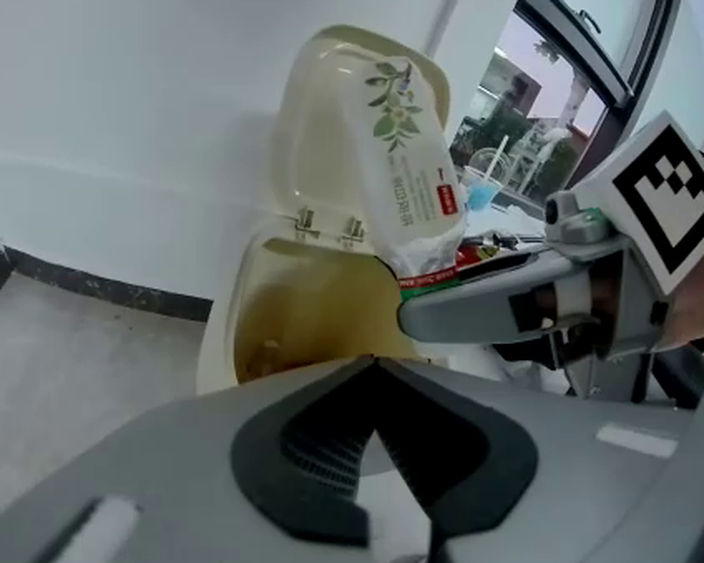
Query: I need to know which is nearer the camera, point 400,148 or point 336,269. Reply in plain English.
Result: point 400,148
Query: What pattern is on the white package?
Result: It has a printed sprig of green leaves.
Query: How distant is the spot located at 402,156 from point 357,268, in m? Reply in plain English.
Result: Approximately 0.259 m.
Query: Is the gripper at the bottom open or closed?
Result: It looks closed at the tips.
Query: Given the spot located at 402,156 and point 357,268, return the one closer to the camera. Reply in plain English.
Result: the spot located at 402,156
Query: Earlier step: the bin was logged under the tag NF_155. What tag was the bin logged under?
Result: NF_155
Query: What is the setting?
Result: It is an indoor spot with white walls, a grey floor and a window to the outside.
